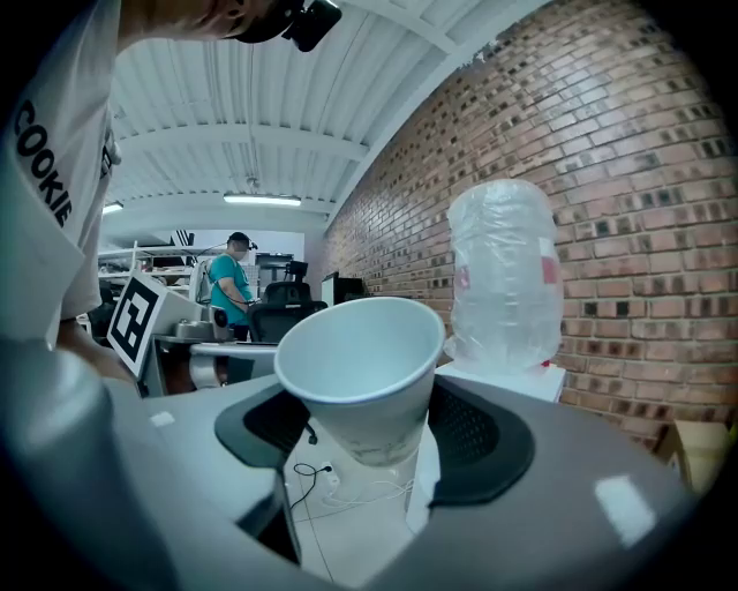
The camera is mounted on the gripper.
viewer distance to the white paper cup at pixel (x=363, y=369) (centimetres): 9.3
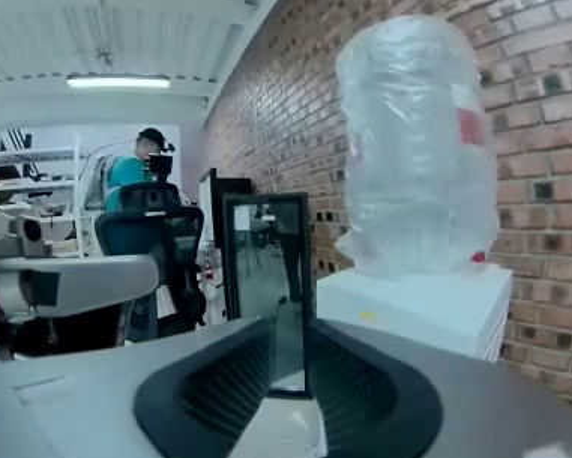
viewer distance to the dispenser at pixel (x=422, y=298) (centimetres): 27.9
